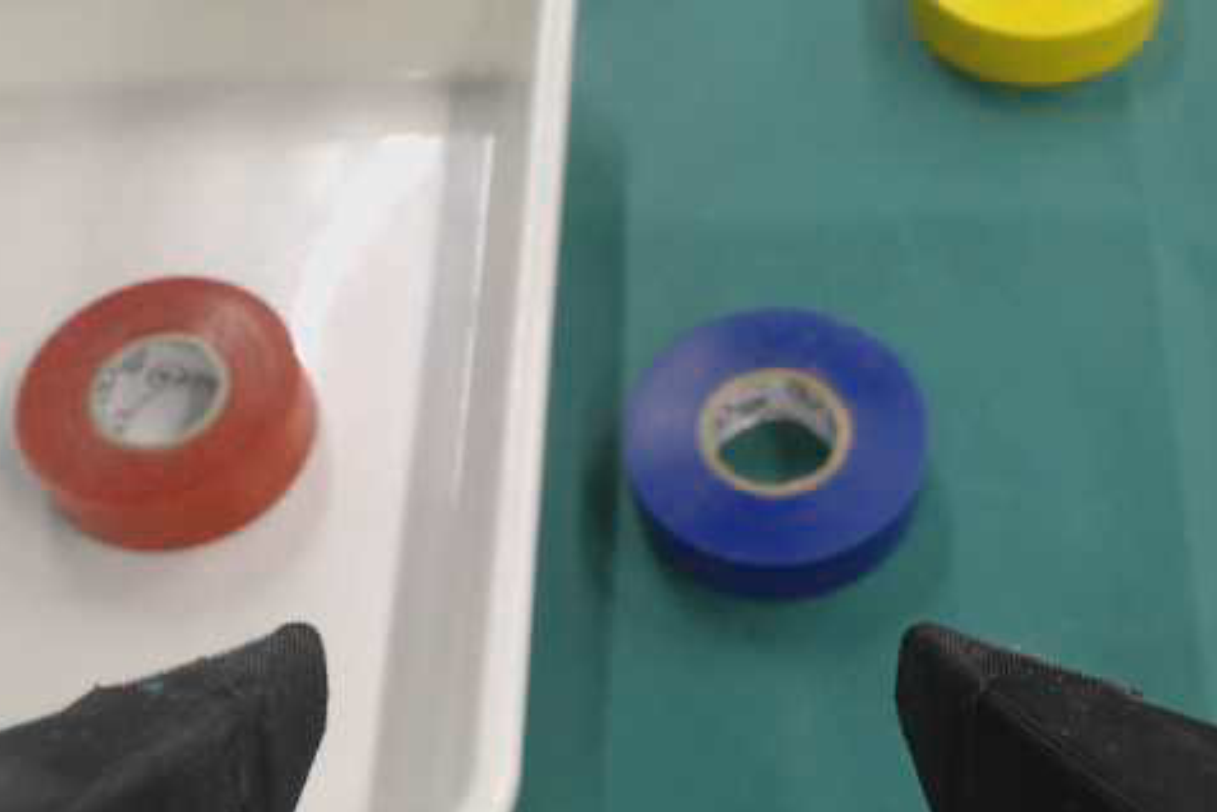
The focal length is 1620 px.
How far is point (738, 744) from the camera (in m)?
0.382
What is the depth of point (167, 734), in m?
0.126
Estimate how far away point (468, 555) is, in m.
0.411
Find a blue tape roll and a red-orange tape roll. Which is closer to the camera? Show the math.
Blue tape roll: pixel (802, 537), depth ≈ 38.6 cm
Red-orange tape roll: pixel (167, 407), depth ≈ 43.5 cm
Comparison: 38.6 < 43.5
Answer: blue tape roll
